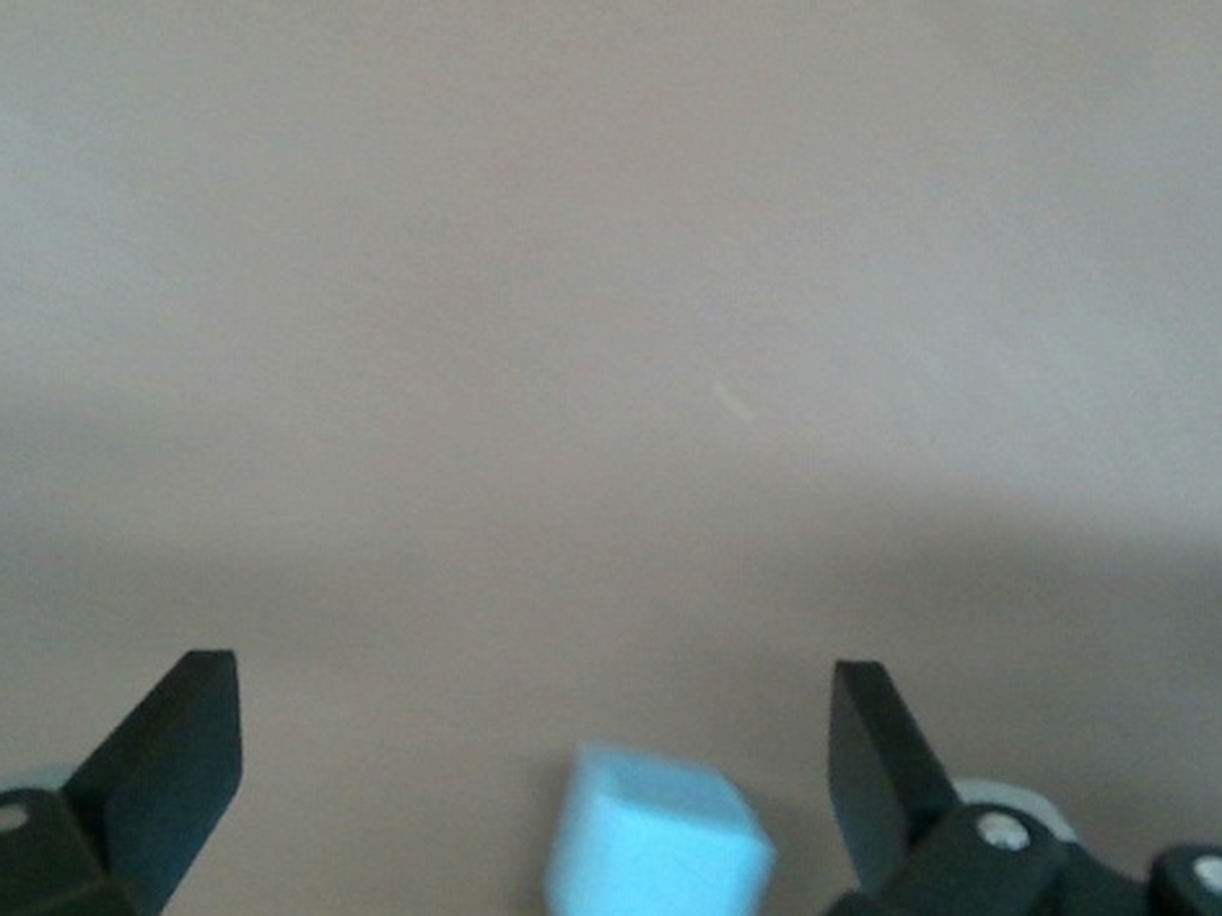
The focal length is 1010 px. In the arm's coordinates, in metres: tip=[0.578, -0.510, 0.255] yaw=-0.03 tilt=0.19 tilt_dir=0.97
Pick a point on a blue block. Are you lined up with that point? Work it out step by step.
Blue block: at (657, 875)
Spot straight below the gripper: (513, 538)
Offset right in the image ~ 0.050 m
Offset up in the image ~ -0.122 m
Image right, in the arm's axes = (cos(yaw), sin(yaw)) = (cos(-0.03), sin(-0.03)) = (1.000, -0.030)
Image up, in the arm's axes = (-sin(yaw), cos(yaw)) = (0.030, 1.000)
Move = offset right * image right + offset up * image up = 0.050 * (1.000, -0.030) + (-0.122) * (0.030, 1.000) = (0.046, -0.123) m
Target = tip + move = (0.578, -0.510) + (0.046, -0.123) = (0.624, -0.633) m
Length of the move = sqrt(0.046**2 + (-0.123)**2) = 0.131 m
Lined up (within 0.02 m)? 0.131 >= 0.02, so no
